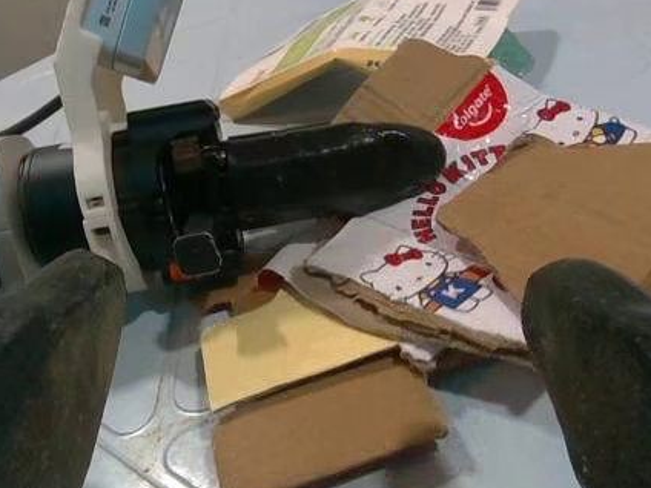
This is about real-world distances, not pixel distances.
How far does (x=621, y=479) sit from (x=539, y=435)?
0.275 ft

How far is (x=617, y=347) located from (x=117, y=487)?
0.14m

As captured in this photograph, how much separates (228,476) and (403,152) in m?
0.12

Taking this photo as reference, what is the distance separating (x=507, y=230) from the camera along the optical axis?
18.3cm

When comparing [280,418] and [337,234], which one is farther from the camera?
[337,234]

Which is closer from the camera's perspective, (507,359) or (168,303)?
(507,359)

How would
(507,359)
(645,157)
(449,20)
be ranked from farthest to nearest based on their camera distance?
(449,20) > (645,157) > (507,359)

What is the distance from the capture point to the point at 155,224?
196 millimetres

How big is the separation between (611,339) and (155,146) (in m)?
0.16

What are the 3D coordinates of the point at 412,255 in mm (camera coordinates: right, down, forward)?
(26, 4, 189)

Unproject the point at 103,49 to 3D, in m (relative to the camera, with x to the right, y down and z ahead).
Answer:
(-0.069, -0.060, 0.189)

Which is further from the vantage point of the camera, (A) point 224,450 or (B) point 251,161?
(B) point 251,161

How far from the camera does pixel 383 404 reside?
0.16 m

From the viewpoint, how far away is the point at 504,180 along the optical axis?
203 mm

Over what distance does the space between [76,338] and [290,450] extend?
9.5 cm

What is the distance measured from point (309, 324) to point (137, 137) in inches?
3.23

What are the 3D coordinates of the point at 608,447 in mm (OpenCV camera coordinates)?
(35, 25, 79)

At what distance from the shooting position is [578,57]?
1.035 feet

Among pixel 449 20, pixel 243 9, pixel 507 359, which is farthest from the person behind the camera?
pixel 243 9

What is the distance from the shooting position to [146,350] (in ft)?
0.69

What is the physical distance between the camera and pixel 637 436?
0.239ft

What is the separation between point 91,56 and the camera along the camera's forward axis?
0.19m

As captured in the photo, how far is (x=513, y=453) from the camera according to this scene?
0.15 meters
